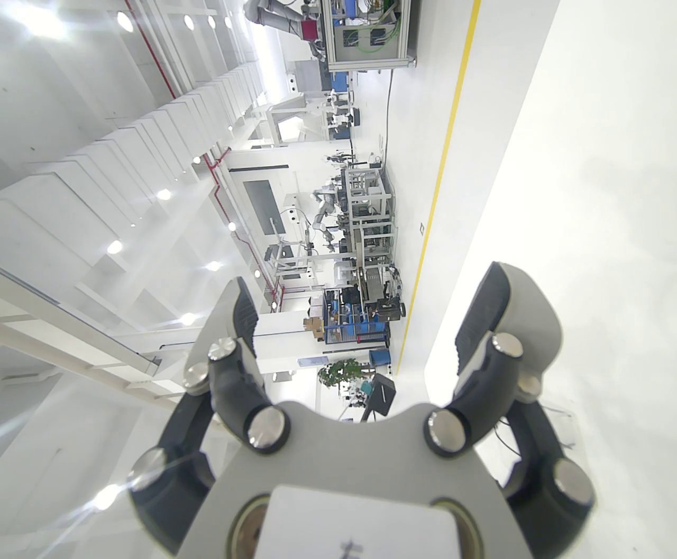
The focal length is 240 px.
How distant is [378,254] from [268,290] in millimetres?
3841

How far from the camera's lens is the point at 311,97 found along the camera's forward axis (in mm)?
5616

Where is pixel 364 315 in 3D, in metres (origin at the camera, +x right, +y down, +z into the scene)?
(0.127, 1.183, 5.221)

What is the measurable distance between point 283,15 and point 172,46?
2.934 m

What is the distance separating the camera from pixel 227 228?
5855 mm

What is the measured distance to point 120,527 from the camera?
3.726 metres

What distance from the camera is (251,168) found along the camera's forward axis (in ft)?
19.822

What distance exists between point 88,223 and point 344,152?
4.813 m

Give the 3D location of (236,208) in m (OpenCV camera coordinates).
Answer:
(-3.145, -1.358, 6.027)

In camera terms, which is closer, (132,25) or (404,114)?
(404,114)

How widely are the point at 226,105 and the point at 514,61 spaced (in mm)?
5241

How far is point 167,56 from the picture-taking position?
398.5cm

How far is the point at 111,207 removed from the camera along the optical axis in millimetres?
3254

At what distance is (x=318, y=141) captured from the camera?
589.0 cm

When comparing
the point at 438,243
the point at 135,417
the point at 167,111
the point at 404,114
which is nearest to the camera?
the point at 438,243

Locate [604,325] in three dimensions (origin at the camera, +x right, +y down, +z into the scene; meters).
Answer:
(0.224, 0.058, 0.215)

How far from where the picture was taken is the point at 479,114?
153.0 cm

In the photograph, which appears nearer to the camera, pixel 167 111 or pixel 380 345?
pixel 167 111

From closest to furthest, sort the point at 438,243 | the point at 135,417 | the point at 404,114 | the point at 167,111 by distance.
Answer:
the point at 438,243, the point at 404,114, the point at 167,111, the point at 135,417

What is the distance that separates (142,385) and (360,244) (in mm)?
5142

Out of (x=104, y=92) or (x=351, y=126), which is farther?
(x=351, y=126)

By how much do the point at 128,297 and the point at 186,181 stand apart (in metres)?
2.509

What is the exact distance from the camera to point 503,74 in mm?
1295
